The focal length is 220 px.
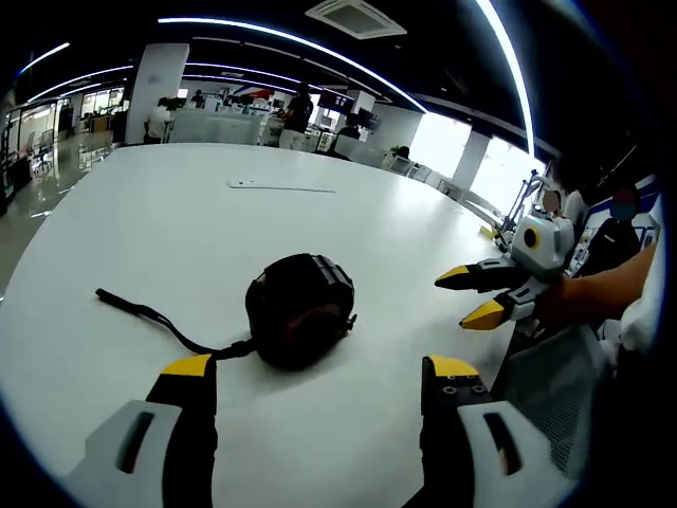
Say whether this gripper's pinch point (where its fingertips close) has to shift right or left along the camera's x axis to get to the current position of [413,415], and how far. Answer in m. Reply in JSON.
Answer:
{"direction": "right", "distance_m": 0.072}

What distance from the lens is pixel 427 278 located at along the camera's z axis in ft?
1.219

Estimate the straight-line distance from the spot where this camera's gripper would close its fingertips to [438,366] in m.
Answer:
0.056

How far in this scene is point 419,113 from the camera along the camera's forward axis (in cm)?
517.2

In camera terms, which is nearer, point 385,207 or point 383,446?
point 383,446

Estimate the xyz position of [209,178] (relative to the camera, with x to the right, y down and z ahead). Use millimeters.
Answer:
(-290, -192, 456)

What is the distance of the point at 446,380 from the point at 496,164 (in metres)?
5.940

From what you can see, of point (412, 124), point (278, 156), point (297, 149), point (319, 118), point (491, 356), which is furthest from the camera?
point (412, 124)

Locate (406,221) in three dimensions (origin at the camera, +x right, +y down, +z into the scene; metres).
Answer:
(0.220, -0.106, 0.614)

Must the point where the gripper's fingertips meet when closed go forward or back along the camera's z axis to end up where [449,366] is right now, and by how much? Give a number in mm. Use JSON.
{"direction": "back", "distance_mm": 35}

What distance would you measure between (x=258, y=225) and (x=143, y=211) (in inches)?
8.42

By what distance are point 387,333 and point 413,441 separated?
0.417 feet

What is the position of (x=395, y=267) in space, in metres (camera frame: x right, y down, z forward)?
(0.109, 0.015, 0.369)

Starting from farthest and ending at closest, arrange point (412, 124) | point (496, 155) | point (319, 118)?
point (412, 124)
point (496, 155)
point (319, 118)

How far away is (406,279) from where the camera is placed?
0.347m

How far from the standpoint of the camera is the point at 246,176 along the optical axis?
527 millimetres

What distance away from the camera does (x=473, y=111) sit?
12.172 feet

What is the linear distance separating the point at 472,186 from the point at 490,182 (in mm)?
507

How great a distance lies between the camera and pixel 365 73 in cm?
426.7

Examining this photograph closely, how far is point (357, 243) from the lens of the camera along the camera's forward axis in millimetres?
395

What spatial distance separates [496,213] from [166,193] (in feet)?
18.173

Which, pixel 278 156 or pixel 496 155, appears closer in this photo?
pixel 278 156

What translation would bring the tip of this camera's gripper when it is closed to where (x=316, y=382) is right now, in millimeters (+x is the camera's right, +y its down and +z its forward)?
(-15, 46, 52)

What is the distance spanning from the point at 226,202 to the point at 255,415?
1.177 feet

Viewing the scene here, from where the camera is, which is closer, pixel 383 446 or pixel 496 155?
pixel 383 446

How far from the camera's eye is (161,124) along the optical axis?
2.166 meters

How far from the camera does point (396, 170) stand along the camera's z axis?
3.484 m
